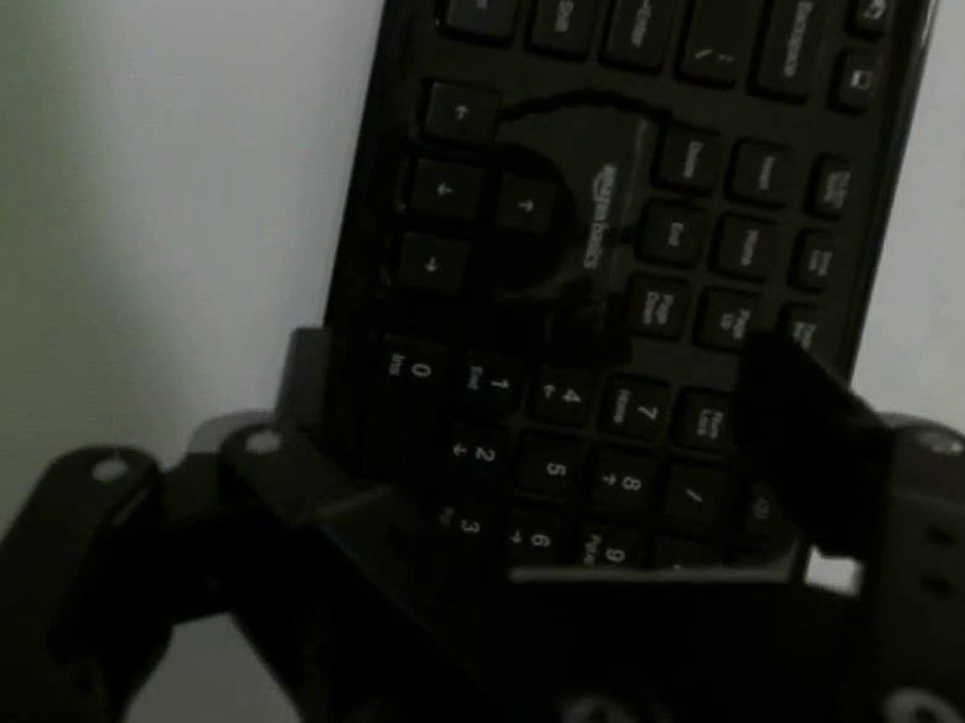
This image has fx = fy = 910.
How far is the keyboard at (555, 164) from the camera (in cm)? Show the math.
Actual size ~ 13.4 cm
Edge pixels: (362, 127), (884, 227)
Size in pixels = sqrt((884 - 362)**2 + (227 - 127)**2) = 531 px
Distance from the camera = focal length * actual size / size in pixels = 910 * 13.4 / 531 = 23.0 cm
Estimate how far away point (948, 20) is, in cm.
24.6
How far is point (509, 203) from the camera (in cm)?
22.7
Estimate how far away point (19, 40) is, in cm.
22.9
